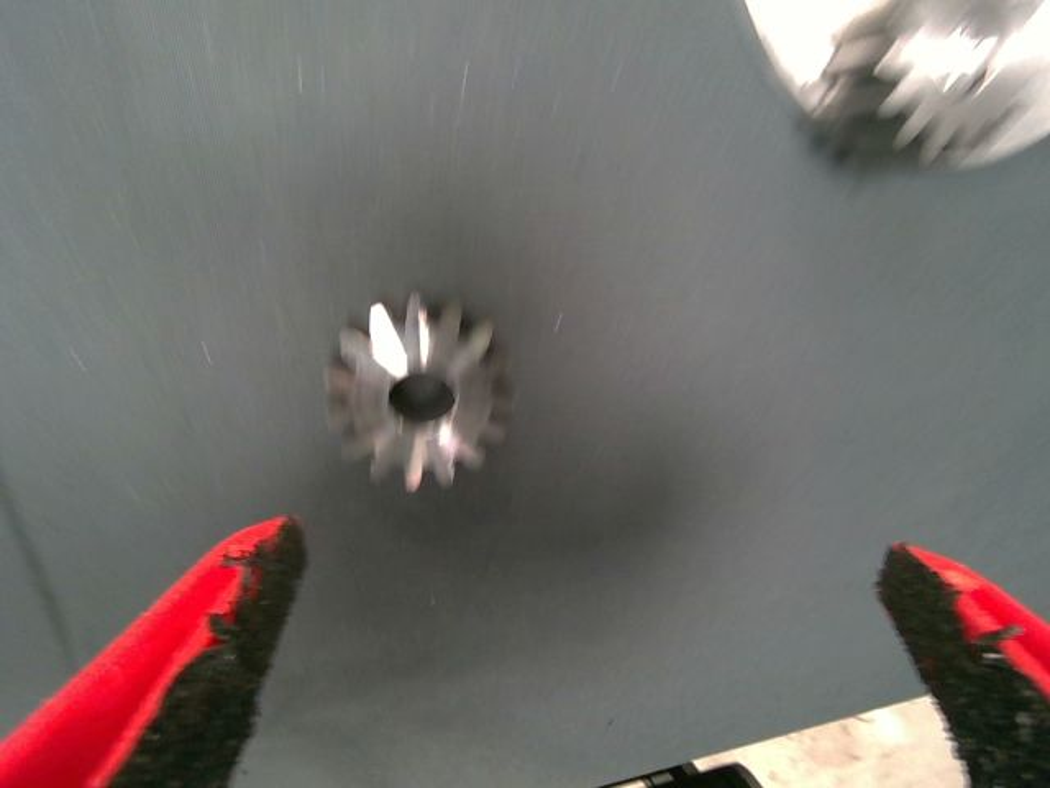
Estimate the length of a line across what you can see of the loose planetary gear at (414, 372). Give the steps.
True size ≈ 3.8 cm
Edges: (406, 312), (427, 469)
Size in the image = √((427 − 406)² + (469 − 312)²) = 158 px
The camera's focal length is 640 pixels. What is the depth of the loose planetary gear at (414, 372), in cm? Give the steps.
Distance = focal length × true size / size in the image = 640 × 3.8 / 158 = 15.4 cm
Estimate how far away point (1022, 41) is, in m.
0.15
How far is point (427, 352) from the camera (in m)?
0.14
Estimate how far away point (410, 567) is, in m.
0.18
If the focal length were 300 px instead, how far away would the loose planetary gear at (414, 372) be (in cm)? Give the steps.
Distance = focal length × true size / size in the image = 300 × 3.8 / 158 = 7.2 cm
